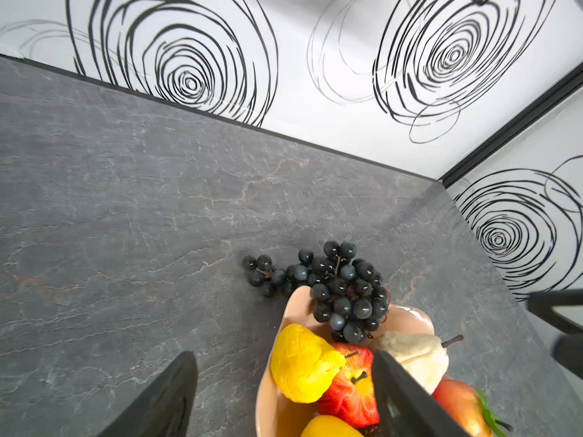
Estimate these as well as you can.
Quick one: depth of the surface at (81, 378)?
18.9 cm
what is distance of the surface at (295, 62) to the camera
44.4 cm
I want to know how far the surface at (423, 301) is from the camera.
42.4 cm
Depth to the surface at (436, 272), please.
48.8 cm
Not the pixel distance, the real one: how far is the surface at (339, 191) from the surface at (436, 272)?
24.4 cm
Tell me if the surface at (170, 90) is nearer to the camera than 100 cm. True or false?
True
